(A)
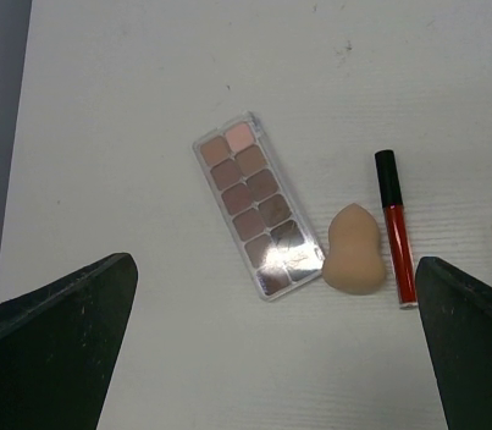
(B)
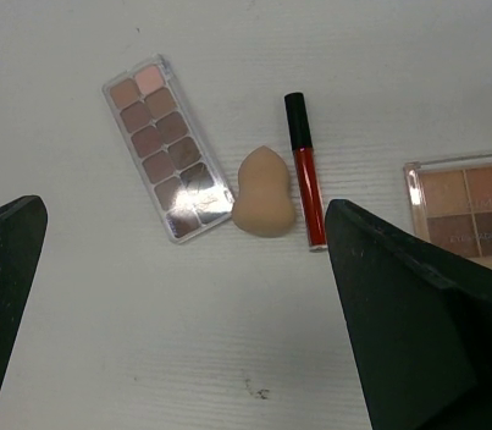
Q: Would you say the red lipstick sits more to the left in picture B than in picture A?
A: yes
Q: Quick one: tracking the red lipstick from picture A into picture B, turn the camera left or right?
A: left
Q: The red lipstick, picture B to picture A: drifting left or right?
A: right
